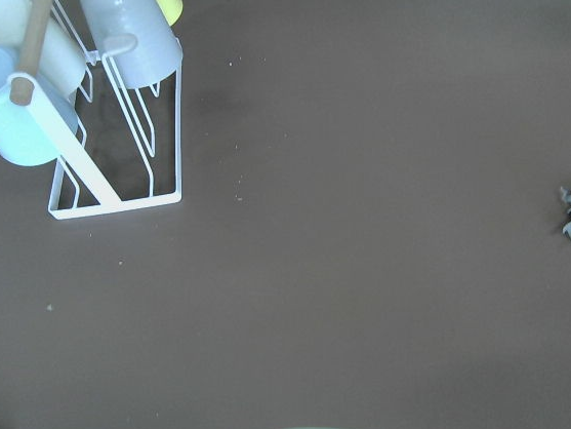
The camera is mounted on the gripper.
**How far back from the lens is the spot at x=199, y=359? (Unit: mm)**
395 mm.

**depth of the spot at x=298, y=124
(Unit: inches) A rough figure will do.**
20 in.

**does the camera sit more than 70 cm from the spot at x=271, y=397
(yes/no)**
No.

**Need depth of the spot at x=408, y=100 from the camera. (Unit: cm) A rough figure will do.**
51 cm.

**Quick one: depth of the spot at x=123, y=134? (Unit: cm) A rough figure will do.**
53 cm.

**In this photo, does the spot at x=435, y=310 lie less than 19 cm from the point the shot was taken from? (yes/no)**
No.

